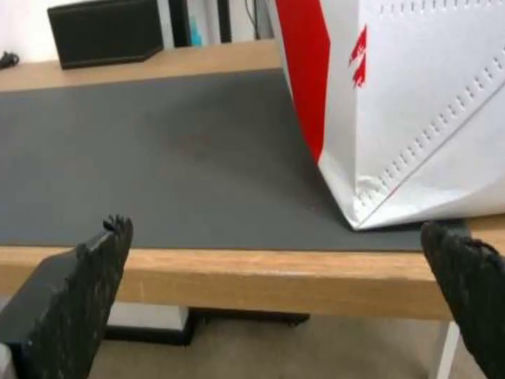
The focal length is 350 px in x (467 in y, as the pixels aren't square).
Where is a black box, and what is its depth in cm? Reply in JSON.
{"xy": [117, 30], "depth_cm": 71.7}
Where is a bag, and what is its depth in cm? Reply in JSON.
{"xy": [438, 86], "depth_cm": 19.3}
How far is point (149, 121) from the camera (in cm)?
43.3
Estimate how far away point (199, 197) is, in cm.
28.2
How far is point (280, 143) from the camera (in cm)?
34.3
